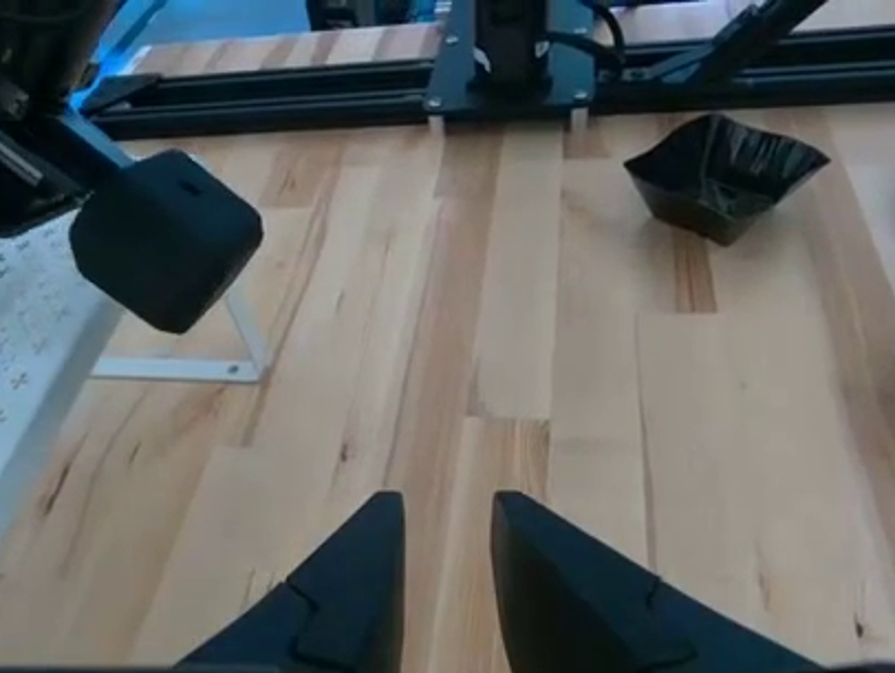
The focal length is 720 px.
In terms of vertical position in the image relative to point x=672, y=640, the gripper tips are further up.
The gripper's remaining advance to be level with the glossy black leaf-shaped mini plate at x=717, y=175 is 380 mm.
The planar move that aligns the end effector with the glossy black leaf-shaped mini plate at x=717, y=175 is 200 mm to the right and 38 mm up.
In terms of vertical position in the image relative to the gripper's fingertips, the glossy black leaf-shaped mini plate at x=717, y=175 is further up.
